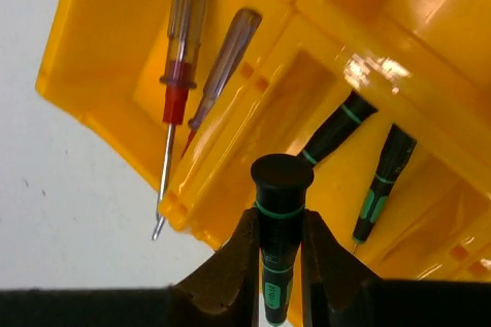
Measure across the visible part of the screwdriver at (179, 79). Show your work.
Physical span ≈ 2.0 cm
Edges: (161, 77), (193, 82)
Apparent span = √((193 − 161)² + (82 − 77)²) = 32 px
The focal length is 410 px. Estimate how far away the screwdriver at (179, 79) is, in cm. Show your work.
Depth = focal length × physical span / apparent span = 410 × 2.0 / 32 = 25.6 cm
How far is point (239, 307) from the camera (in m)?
0.069
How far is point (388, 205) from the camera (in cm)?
24.9
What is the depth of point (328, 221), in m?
0.272
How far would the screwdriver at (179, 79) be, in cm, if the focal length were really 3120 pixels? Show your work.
Depth = focal length × physical span / apparent span = 3120 × 2.0 / 32 = 195.0 cm
